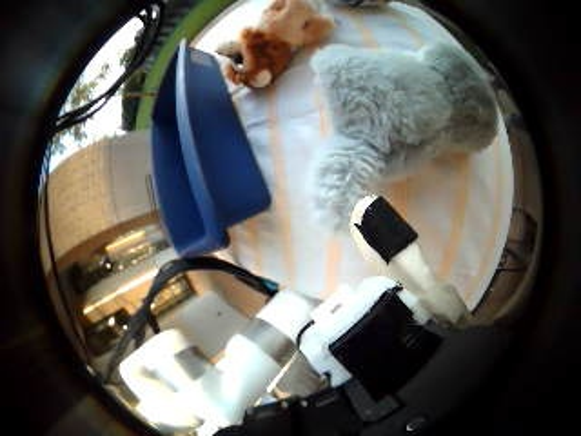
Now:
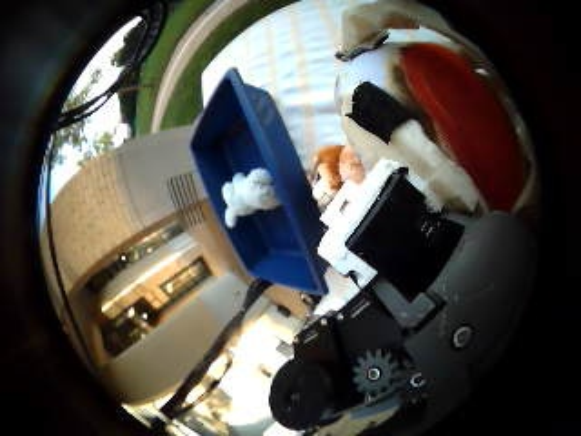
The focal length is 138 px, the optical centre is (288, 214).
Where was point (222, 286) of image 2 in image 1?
[205, 304]
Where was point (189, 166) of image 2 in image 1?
hidden
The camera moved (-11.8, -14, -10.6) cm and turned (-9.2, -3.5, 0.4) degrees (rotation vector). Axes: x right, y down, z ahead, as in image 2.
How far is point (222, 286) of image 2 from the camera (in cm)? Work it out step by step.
Same point in image 1: (205, 304)
Lens distortion: too large to triangulate
Depth by eye: about 369.6 cm
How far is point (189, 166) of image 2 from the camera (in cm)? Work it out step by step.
Same point in image 1: hidden, so can't triangulate
Depth by eye: about 113.6 cm
